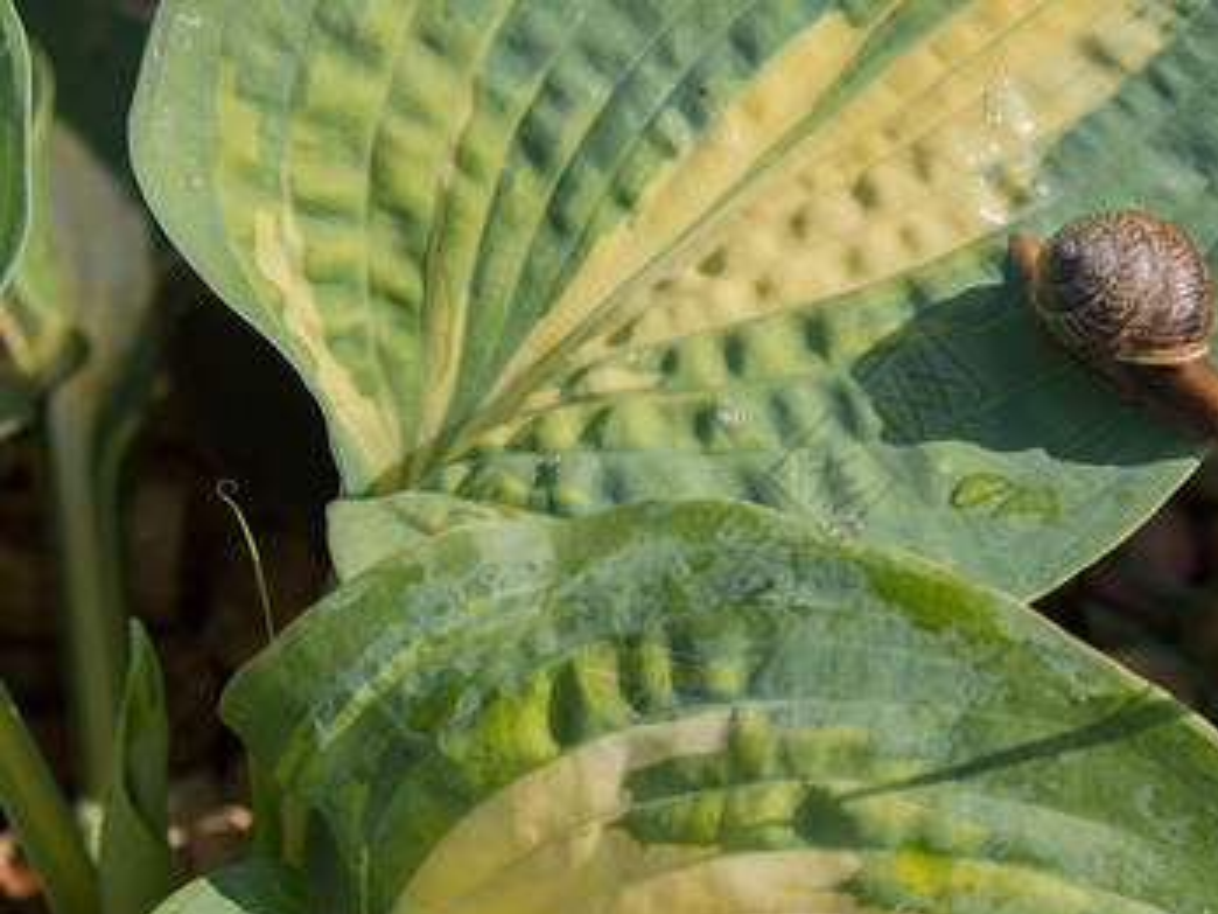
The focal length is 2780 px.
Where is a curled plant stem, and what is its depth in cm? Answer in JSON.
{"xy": [257, 772], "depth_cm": 36.7}
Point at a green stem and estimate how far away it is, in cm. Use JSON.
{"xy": [89, 565], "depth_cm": 43.3}
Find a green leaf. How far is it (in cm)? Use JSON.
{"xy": [138, 803], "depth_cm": 37.1}
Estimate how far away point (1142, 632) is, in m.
0.474
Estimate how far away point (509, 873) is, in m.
0.332
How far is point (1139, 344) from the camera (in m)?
0.363
